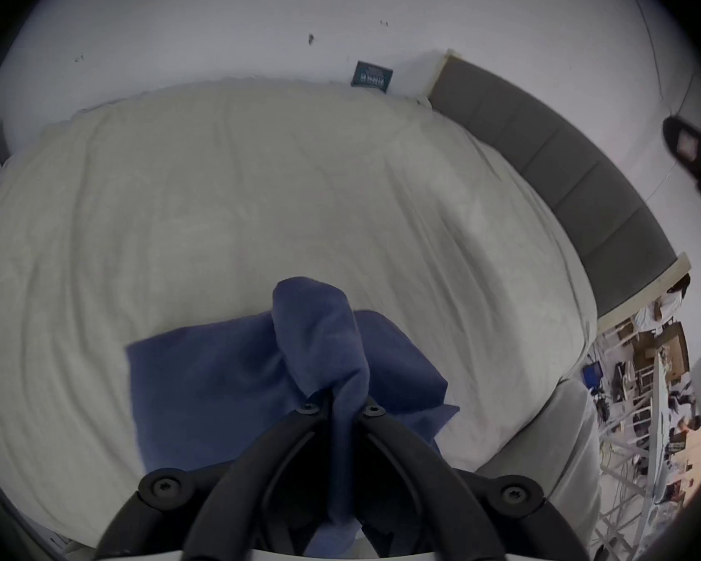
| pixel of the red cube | Red cube not found. |
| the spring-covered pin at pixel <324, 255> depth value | Not in view. |
| blue shirt (x, y) | <214, 383> |
| distance from camera to the surface at <140, 310> | 15.7 centimetres. |
